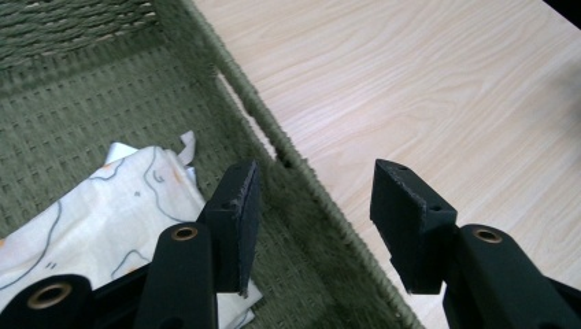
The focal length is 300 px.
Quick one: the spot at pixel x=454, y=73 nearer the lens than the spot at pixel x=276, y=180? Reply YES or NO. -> NO
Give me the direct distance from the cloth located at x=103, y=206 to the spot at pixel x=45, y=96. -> 13.3 centimetres
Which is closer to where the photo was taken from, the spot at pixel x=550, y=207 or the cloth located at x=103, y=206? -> the cloth located at x=103, y=206
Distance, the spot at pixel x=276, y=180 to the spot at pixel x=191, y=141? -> 9.8 centimetres
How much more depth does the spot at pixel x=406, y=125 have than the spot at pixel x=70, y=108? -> 5.0 centimetres
